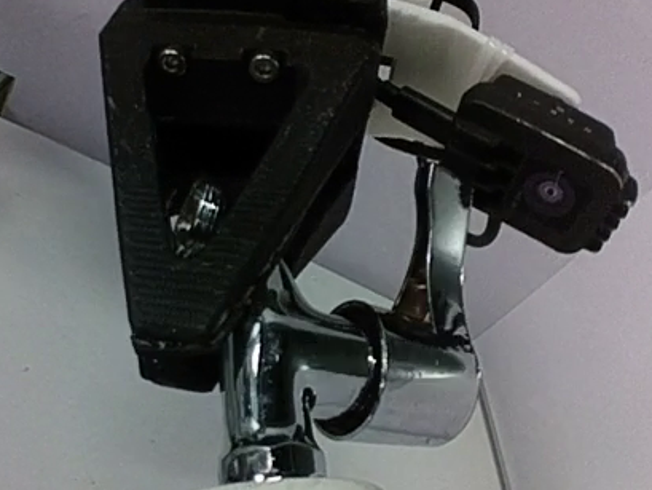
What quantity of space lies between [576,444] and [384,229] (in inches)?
14.61

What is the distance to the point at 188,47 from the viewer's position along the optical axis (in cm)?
11.8

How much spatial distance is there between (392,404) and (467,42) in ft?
0.322

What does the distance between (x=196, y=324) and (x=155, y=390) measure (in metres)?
0.361

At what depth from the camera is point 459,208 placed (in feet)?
0.490

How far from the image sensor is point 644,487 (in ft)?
1.688

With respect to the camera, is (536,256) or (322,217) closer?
(322,217)

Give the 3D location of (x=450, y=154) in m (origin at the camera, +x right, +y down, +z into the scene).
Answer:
(0.034, -0.025, 0.147)

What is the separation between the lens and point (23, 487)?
11.63 inches

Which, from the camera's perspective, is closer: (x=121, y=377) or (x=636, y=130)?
(x=121, y=377)

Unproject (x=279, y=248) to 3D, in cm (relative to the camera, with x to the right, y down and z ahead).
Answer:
(-0.9, 0.1, 10.4)

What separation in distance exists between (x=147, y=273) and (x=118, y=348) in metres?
0.363

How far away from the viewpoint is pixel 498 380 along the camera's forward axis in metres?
0.781

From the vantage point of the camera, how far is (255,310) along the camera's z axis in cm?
9.8

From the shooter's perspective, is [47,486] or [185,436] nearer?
[47,486]

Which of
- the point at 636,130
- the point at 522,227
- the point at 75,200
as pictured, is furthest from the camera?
the point at 636,130

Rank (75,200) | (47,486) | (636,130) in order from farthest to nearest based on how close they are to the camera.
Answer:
(636,130)
(75,200)
(47,486)

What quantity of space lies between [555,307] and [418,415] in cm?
71.5

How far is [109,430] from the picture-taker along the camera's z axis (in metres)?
0.367

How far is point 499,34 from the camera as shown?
53.9 centimetres

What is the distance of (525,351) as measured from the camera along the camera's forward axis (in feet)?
2.510

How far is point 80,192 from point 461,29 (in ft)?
1.543

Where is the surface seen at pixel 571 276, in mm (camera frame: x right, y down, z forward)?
(361, 41, 753)
